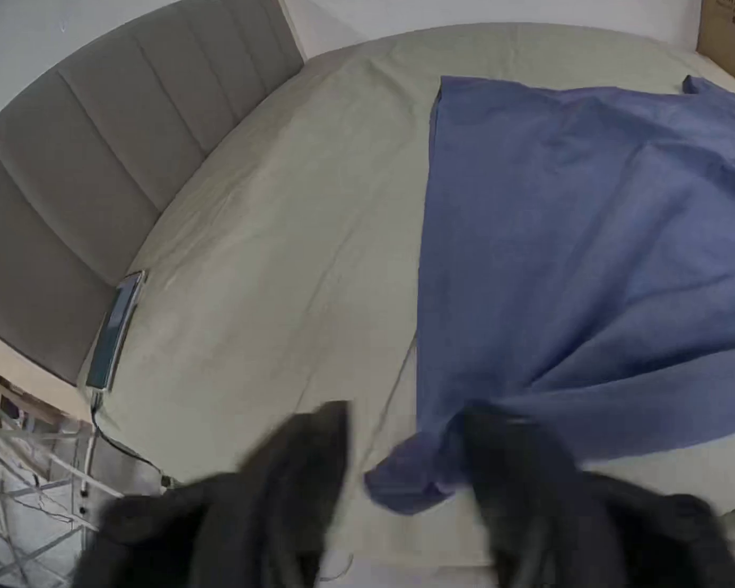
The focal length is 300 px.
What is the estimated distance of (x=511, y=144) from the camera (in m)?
0.254

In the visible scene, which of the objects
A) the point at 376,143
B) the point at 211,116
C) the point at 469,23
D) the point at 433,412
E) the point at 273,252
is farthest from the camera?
the point at 469,23

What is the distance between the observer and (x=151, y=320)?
0.293 meters

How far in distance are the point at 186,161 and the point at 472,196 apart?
0.543 metres

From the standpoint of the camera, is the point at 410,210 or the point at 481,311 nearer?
the point at 481,311

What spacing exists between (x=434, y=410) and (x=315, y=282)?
135 mm

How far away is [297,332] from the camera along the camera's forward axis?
22.0 centimetres

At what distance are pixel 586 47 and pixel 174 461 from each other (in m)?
0.956

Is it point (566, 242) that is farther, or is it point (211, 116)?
point (211, 116)

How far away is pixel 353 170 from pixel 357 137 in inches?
3.01

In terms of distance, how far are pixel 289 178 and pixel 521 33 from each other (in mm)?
730

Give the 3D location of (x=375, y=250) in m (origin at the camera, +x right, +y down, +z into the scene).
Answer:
(0.006, -0.035, 0.239)

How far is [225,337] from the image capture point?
0.795 feet

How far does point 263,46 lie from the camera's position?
2.079 feet

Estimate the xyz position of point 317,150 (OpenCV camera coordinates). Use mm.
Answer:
(-70, -187, 366)

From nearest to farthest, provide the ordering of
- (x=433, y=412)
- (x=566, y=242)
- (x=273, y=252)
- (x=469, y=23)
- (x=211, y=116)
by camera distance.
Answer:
(x=433, y=412), (x=566, y=242), (x=273, y=252), (x=211, y=116), (x=469, y=23)

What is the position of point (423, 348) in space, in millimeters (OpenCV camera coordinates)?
(34, 34, 182)

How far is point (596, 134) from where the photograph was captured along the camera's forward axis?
226 millimetres

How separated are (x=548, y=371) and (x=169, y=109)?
684 millimetres

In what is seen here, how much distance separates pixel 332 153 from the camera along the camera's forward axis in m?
0.348

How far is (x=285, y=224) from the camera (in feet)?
0.975

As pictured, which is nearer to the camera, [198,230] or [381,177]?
[381,177]

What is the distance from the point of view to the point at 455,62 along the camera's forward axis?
43.8cm
